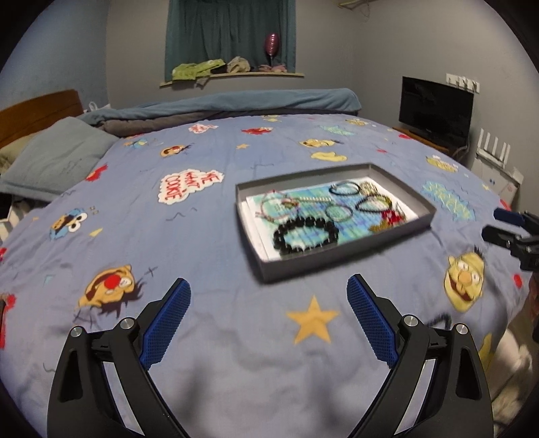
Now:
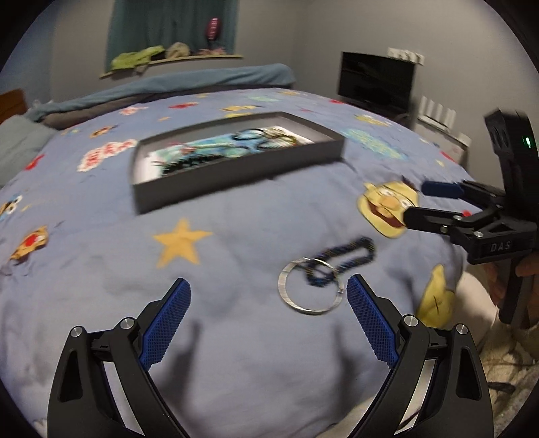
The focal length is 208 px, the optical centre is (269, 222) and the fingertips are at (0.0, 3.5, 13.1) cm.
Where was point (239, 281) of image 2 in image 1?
[360, 354]
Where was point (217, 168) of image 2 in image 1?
[341, 248]
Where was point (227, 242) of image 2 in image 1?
[351, 321]
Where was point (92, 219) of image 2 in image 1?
[200, 278]
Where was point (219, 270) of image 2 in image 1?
[346, 346]
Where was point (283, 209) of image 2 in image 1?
[392, 289]
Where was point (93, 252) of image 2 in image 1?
[221, 326]
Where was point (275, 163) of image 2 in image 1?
[384, 240]
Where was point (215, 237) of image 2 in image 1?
[341, 317]
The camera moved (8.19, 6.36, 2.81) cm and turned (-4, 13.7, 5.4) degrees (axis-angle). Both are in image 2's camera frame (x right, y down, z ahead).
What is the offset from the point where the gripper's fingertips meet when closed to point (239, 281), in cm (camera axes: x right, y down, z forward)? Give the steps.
In image 1: (360, 354)
Lens distortion: too large to triangulate
Estimated depth ≈ 15.4 cm
Right of the camera ≈ -2.3 cm
Down from the camera ≈ 4.5 cm
From the fingertips = (right, down, depth) - fingertips = (-2.3, 4.5, 15.4) - (0.0, 3.5, 13.1) = (-2.3, 1.0, 2.3) cm
Between the fingers? no
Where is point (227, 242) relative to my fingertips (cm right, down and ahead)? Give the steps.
In image 1: (351, 321)
Lens distortion: too large to triangulate
Estimated depth ≈ 17.3 cm
Right of the camera = (x - centre x) * depth / focal length = (227 - 269) * 17.3 / 208 = -3.5 cm
Down from the camera = (y - centre y) * depth / focal length = (242 - 222) * 17.3 / 208 = 1.7 cm
From the fingertips = (right, down, depth) - fingertips = (-3.5, 1.7, 17.3) - (0.0, 3.5, 13.1) = (-3.5, -1.8, 4.2) cm
Between the fingers? no
